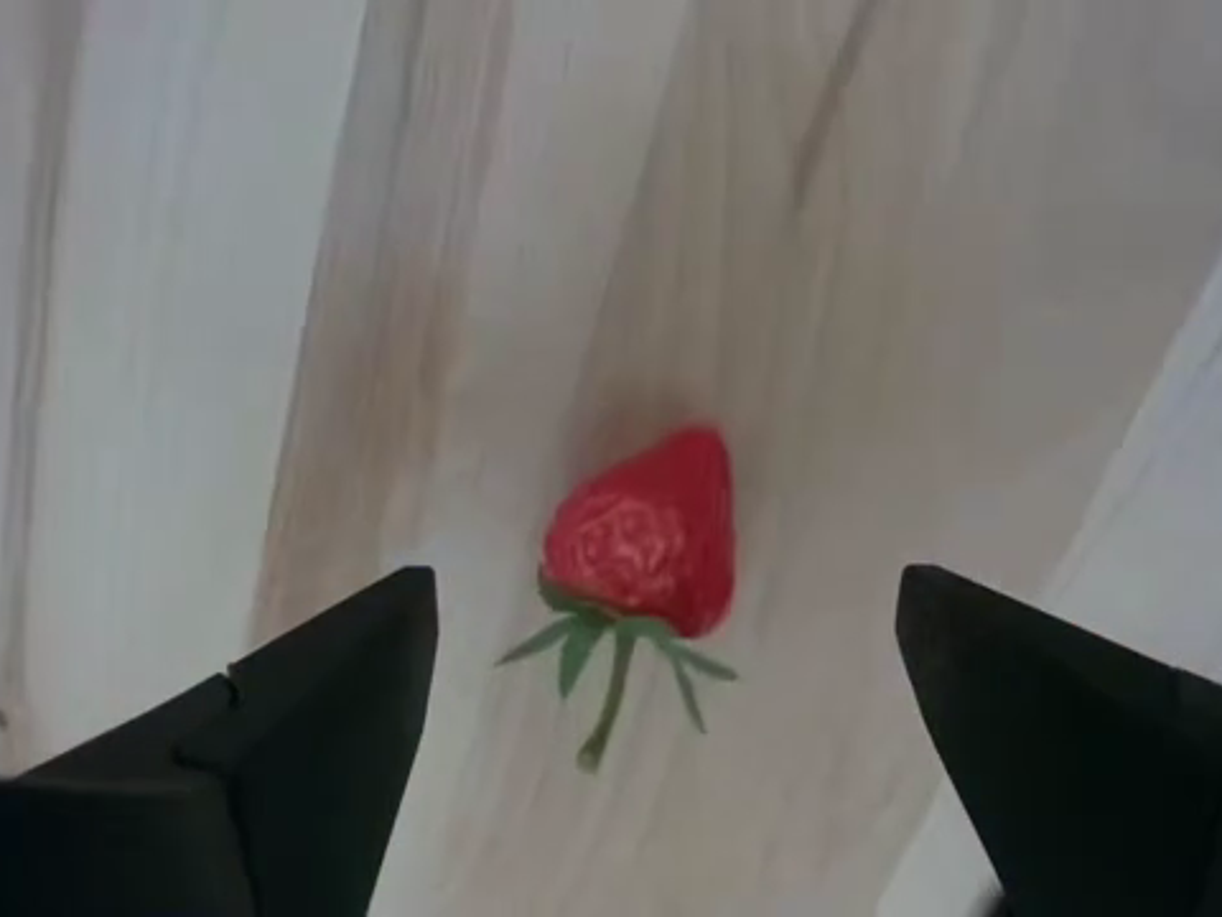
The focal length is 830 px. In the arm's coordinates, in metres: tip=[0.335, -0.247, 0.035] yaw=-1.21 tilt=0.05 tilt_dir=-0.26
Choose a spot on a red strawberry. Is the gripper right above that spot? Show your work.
Red strawberry: at (645, 526)
Going straight down, the gripper lands at: (667, 572)
Offset right in the image ≈ -0.003 m
Offset up in the image ≈ 0.006 m
Image right, in the arm's axes = (cos(yaw), sin(yaw)) = (cos(-1.21), sin(-1.21)) = (0.353, -0.936)
Image up, in the arm's axes = (-sin(yaw), cos(yaw)) = (0.936, 0.353)
Move = offset right * image right + offset up * image up = -0.003 * (0.353, -0.936) + 0.006 * (0.936, 0.353) = (0.005, 0.005) m
Target = tip + move = (0.335, -0.247) + (0.005, 0.005) = (0.340, -0.242) m
Length of the move = sqrt(0.005^2 + 0.005^2) = 0.007 m
Lined up (within 0.02 m)? 0.007 < 0.02, so yes
